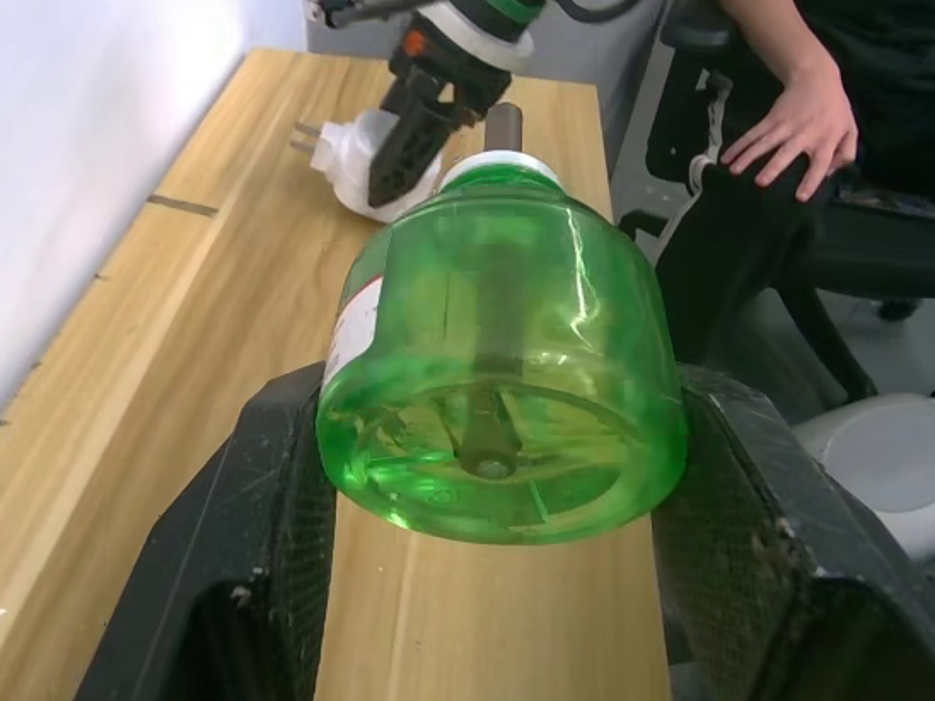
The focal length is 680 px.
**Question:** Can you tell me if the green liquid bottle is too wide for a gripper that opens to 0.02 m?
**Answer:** yes

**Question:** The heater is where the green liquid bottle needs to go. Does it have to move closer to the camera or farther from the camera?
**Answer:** farther

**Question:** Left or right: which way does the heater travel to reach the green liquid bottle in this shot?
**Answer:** right

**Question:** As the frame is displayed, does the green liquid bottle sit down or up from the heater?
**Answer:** down

